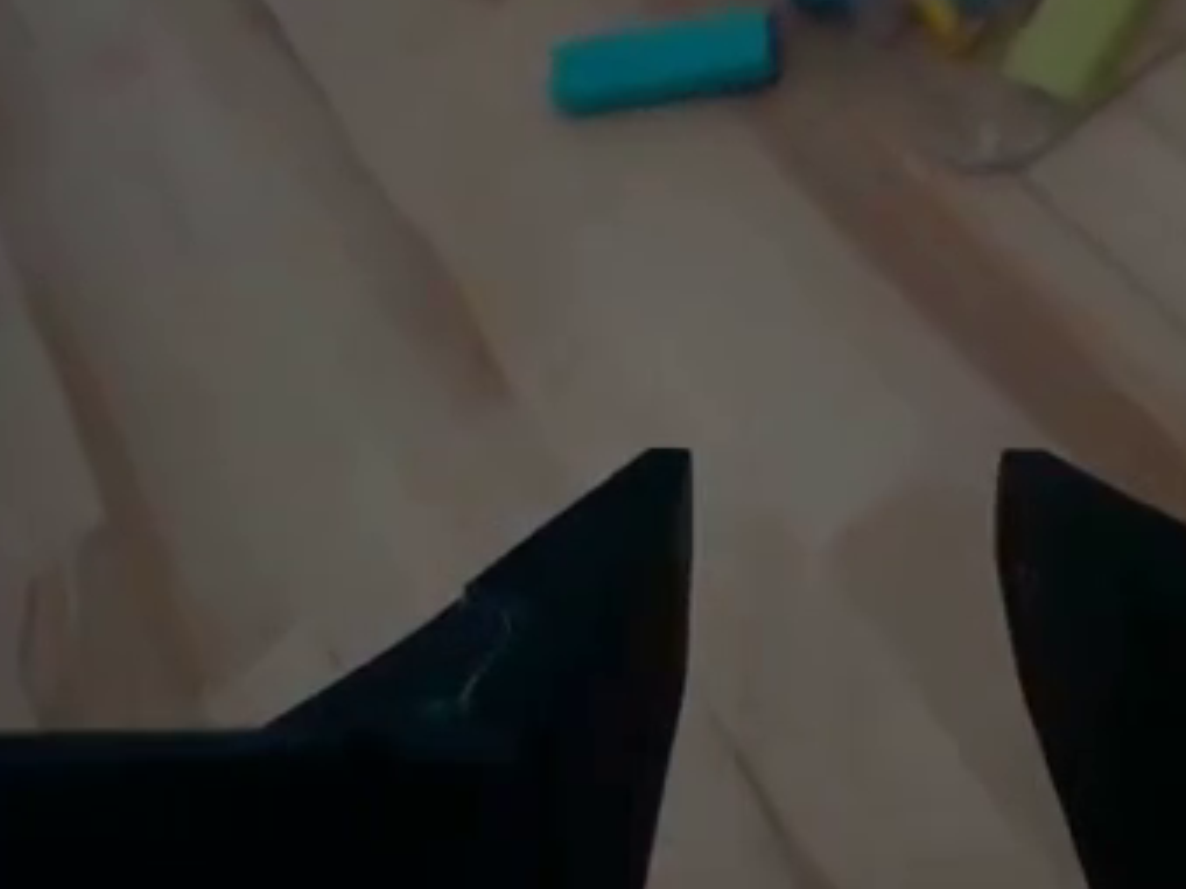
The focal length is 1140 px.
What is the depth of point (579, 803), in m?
0.064
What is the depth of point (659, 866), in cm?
28.9
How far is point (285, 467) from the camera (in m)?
0.370
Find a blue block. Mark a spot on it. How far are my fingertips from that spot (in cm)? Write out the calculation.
Where the fingertips would meet: pixel (860, 497), depth ≈ 10.9 cm
Blue block: pixel (659, 64), depth ≈ 37.4 cm
Ahead = object depth - fingertip depth = 37.4 - 10.9 = 26.5 cm
Right of the fingertips ≈ -4.0 cm
Down from the fingertips ≈ -9.7 cm
Straight-line distance = sqrt(ahead^2 + right^2 + down^2) = sqrt(26.5^2 + (-4.0)^2 + (-9.7)^2) = 28.5 cm
